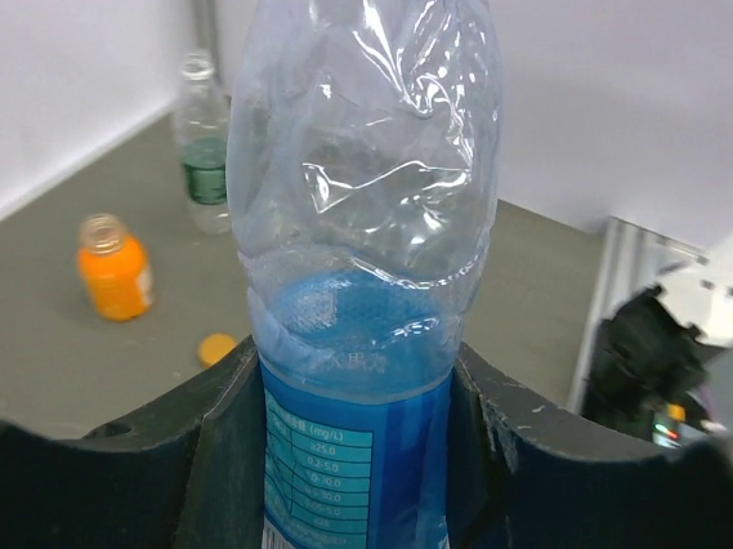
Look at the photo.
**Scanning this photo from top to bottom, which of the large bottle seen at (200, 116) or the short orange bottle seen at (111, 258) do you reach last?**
the short orange bottle

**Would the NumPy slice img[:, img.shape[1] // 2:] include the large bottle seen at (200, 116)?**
no

